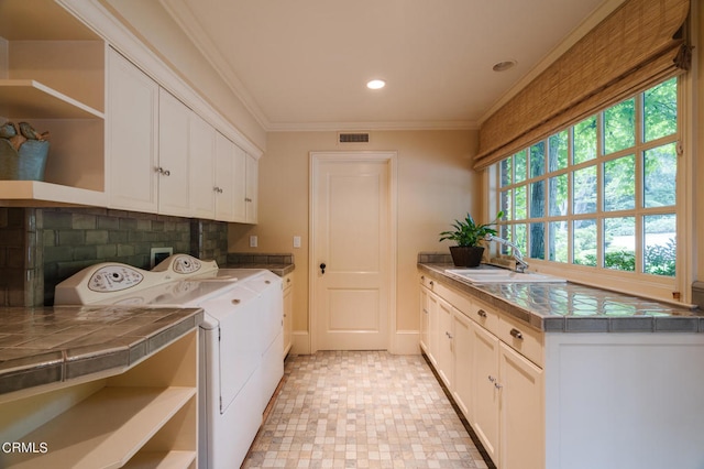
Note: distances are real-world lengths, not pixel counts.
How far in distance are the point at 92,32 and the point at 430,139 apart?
2716 millimetres

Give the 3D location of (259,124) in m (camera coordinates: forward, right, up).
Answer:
(2.95, -0.91, 1.08)

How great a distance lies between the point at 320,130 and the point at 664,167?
2628mm

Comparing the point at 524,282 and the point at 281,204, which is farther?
the point at 281,204

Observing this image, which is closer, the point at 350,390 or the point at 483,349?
the point at 483,349

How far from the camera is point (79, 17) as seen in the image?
105 centimetres

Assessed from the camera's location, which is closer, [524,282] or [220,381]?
[220,381]

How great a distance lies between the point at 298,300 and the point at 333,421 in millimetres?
1376

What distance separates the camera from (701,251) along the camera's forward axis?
1.18 m

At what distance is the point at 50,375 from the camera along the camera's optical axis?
66 cm

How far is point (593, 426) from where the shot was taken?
110 centimetres

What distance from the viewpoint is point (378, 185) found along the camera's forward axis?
3223 mm

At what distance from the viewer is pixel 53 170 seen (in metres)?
1.16

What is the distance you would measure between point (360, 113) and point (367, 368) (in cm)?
241

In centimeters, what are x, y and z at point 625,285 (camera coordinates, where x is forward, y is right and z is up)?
(153, 139, -26)

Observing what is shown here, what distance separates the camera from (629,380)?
3.62 ft

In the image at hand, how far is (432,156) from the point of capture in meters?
3.15

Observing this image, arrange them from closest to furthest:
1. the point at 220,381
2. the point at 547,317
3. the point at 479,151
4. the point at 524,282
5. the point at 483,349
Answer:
the point at 547,317, the point at 220,381, the point at 483,349, the point at 524,282, the point at 479,151

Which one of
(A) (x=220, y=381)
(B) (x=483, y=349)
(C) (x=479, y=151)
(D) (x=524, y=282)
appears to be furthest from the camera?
(C) (x=479, y=151)

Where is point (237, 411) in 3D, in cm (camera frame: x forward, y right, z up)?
(147, -56, -86)

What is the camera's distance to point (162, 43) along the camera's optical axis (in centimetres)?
143

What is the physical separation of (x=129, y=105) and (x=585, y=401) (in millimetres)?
2184

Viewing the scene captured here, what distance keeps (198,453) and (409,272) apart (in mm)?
2339
